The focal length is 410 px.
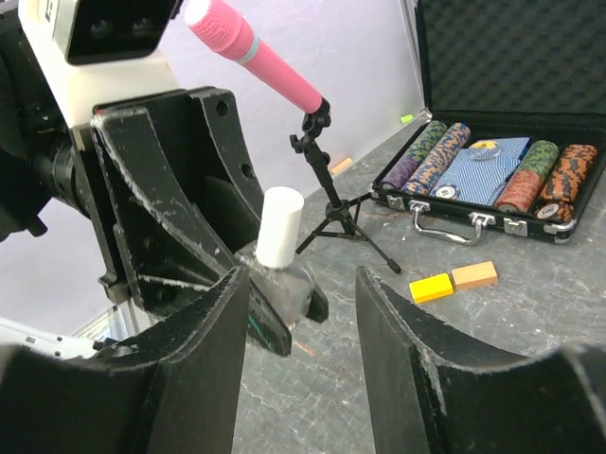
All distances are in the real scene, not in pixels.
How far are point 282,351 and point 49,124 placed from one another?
17.9 centimetres

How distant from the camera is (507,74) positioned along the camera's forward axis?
62.7 cm

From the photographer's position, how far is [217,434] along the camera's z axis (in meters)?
0.092

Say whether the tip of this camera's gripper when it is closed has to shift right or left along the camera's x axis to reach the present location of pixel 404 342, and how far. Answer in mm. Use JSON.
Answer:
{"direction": "right", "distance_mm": 20}

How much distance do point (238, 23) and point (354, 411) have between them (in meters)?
0.424

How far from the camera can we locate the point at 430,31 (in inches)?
26.21

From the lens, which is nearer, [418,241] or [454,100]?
[418,241]

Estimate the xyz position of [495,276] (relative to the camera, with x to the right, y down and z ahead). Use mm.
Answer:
(234, 61, 494)

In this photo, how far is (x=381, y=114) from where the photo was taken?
893 millimetres

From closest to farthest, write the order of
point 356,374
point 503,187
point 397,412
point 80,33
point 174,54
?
point 397,412
point 80,33
point 356,374
point 503,187
point 174,54

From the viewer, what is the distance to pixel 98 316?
768 millimetres

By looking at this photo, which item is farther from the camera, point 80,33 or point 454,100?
point 454,100

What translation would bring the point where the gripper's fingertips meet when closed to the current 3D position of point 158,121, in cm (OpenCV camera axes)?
(-6.6, -6.6, 3.8)

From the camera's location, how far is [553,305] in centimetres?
45.1

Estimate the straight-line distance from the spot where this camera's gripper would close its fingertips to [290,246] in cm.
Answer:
2.1

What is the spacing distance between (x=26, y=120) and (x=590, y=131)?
660 mm

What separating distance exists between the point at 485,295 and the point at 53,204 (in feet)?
2.115

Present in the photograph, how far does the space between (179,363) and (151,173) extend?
122mm

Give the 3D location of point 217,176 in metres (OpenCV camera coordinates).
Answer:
(-0.043, -0.025, 0.204)

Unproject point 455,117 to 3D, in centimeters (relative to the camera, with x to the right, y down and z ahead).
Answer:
(26.9, -19.2, 71.4)

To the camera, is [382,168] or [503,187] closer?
[503,187]

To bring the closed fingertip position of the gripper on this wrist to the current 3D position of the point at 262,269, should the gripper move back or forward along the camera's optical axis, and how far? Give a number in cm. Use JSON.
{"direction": "forward", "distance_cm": 2.4}

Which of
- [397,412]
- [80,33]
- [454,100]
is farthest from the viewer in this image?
[454,100]

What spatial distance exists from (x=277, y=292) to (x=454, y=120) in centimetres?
64.3

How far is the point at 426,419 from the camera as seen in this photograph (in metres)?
0.060

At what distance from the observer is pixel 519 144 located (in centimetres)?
61.9

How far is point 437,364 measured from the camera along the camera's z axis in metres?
0.061
